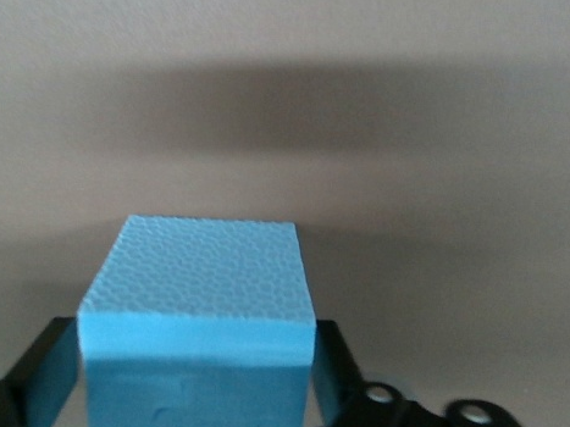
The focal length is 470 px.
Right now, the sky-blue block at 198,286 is 5cm from the gripper tips.
